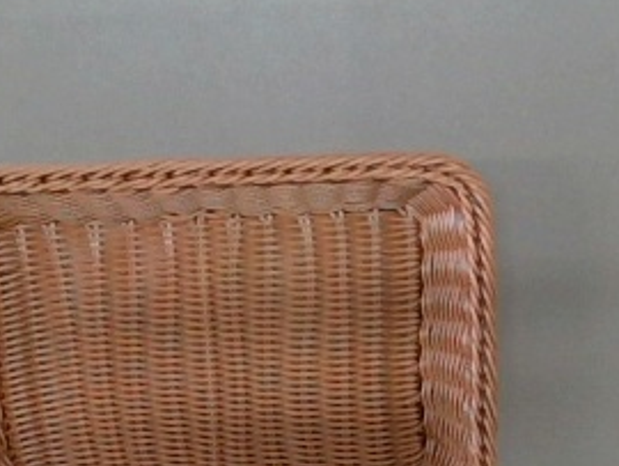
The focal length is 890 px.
Q: Please tell me the depth of the spot at pixel column 551, row 230 as seen from the camera. Answer in a sentence.
A: I'd estimate 54.9 centimeters.
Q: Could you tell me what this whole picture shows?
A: An empty-looking woven wicker basket is seen from above, with only one of its corners and part of its inside in view. It has a braided rim and a reddish-brown color. Around it is a plain gray surface with nothing else on it.
Q: What's the z-distance of the spot at pixel column 225, row 350 from the camera? Tell me briefly.
A: About 55.5 centimeters from the camera.
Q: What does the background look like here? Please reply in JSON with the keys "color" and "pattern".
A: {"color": "gray", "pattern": "plain"}
Q: dist the spot at pixel column 196, row 327 to the spot at pixel column 363, row 393? Tell me briefly.
A: About 11.4 centimeters.
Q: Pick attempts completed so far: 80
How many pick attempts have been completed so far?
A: So far, 80 pick attempts have been completed.
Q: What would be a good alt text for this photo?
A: A corner of a brown woven basket with a braided rim against a plain gray background.
Q: How far from the camera would you say the brown basket located at column 475, row 366 is? Answer in a sentence.
A: Its depth is about 50.1 centimeters.
